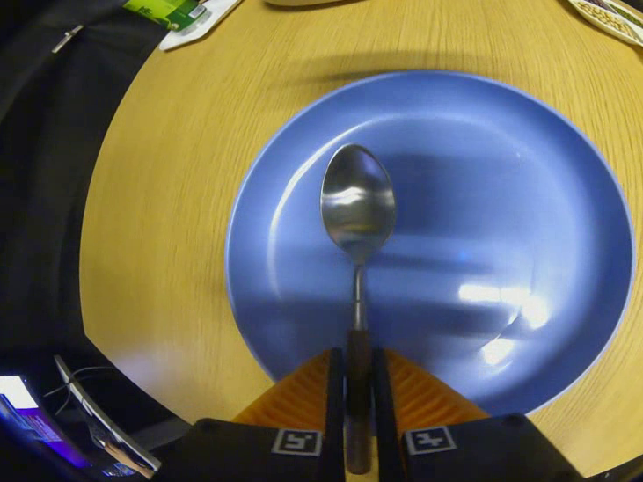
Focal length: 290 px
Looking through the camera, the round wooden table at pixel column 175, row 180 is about 21.7 centimeters away.
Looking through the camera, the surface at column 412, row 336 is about 12.9 centimeters away.
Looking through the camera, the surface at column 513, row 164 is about 11.6 centimeters away.
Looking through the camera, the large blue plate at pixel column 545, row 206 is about 10.9 centimeters away.
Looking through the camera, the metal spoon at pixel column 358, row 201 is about 13.5 centimeters away.
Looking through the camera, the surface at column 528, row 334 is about 10.6 centimeters away.
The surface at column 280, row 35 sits 20.1 centimeters from the camera.
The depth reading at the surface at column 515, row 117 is 10.7 centimeters.
